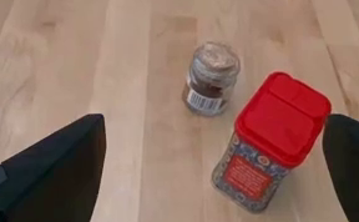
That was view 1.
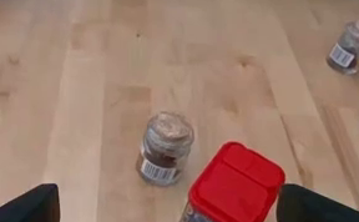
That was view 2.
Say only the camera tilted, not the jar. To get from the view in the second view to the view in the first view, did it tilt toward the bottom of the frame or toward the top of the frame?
Toward the bottom of the frame.
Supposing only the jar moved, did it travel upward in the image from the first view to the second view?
No.
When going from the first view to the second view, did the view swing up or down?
Up.
